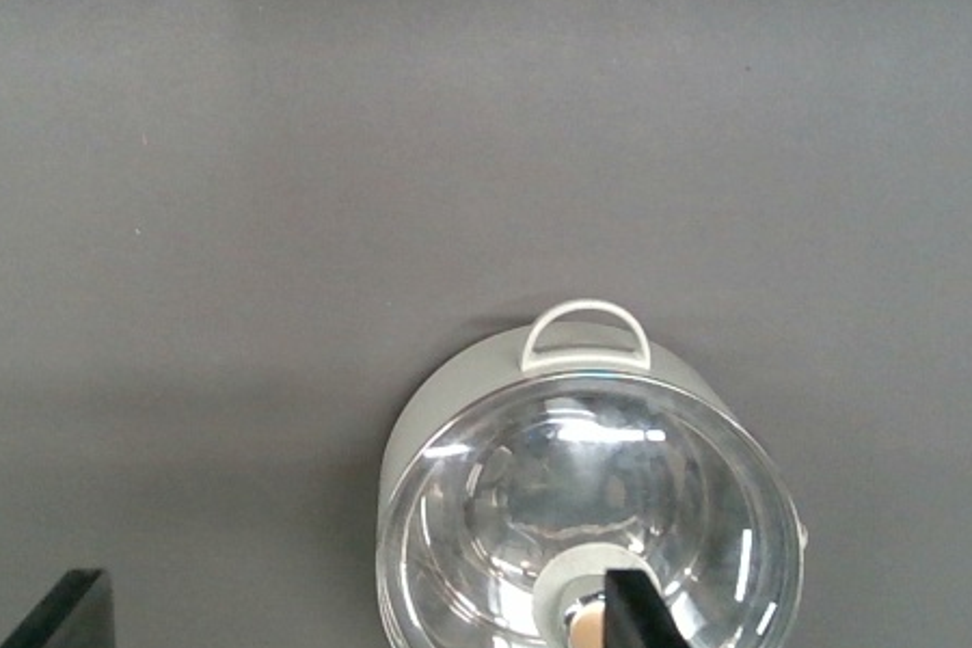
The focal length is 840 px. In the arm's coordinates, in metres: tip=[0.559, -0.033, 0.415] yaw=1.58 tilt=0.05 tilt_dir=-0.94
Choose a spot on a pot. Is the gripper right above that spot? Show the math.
Pot: at (590, 558)
Where the gripper would land: (402, 300)
Gap right in the picture ≈ 0.101 m
Gap up in the picture ≈ -0.113 m
Picture right, in the arm's axes = (cos(yaw), sin(yaw)) = (cos(1.58), sin(1.58)) = (-0.009, 1.000)
Picture up, in the arm's axes = (-sin(yaw), cos(yaw)) = (-1.000, -0.009)
Move = gap right × picture right + gap up × picture up = 0.101 × (-0.009, 1.000) + (-0.113) × (-1.000, -0.009) = (0.112, 0.102) m
Target = tip + move = (0.559, -0.033) + (0.112, 0.102) = (0.671, 0.069) m
Distance to move = √(0.112² + 0.102²) = 0.151 m
Lined up (within 0.02 m)? 0.151 ≥ 0.02, so no
